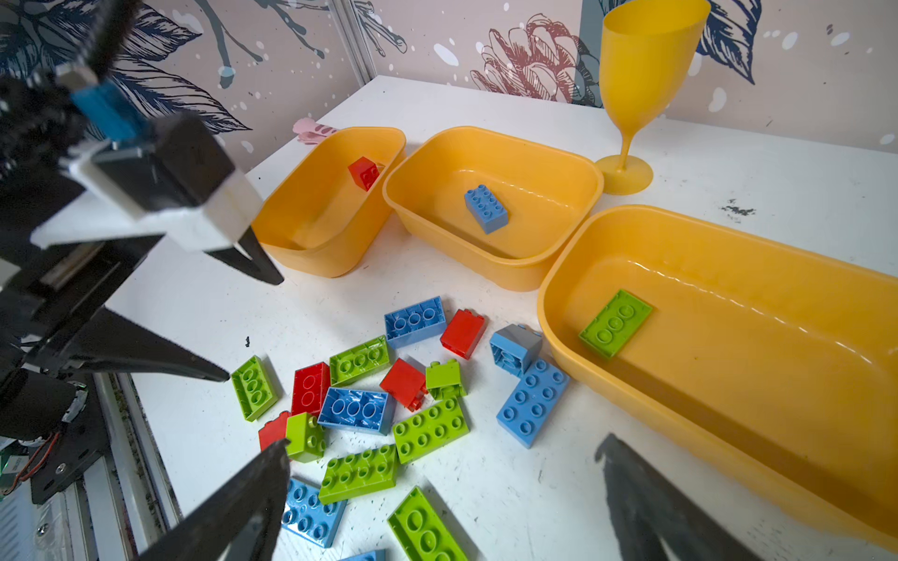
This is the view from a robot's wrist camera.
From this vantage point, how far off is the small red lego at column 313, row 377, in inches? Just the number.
12.7

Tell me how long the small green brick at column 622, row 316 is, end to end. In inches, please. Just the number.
2.5

